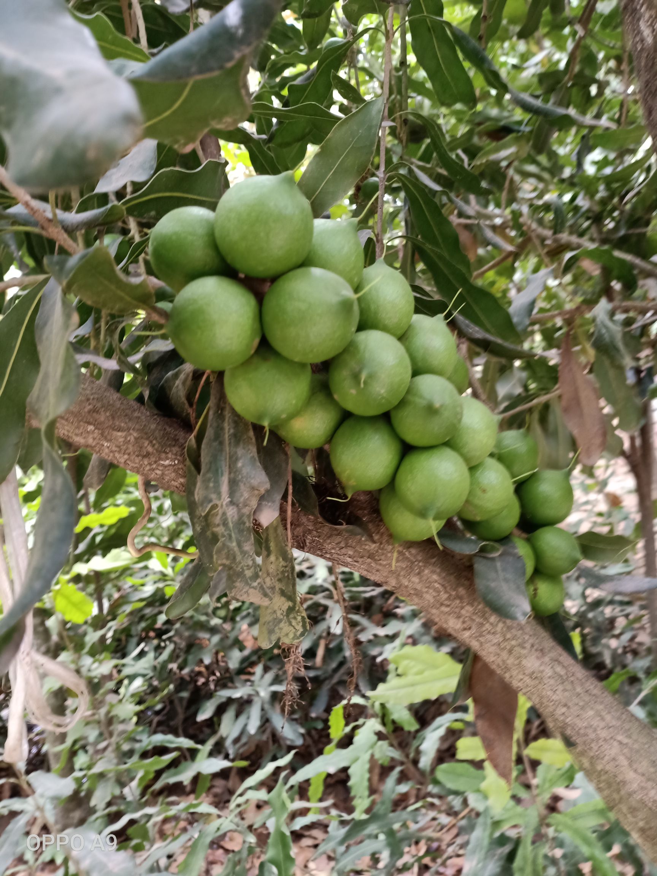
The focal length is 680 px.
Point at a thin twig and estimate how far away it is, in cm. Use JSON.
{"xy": [384, 130], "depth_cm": 29.8}
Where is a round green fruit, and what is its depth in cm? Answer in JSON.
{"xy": [264, 225], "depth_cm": 18.9}
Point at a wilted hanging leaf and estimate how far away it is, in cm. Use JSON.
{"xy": [230, 499], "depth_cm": 21.3}
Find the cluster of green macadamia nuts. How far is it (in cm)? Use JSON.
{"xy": [356, 372], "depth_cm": 21.1}
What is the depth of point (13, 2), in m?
0.145
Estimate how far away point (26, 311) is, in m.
0.224
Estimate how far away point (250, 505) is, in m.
0.212
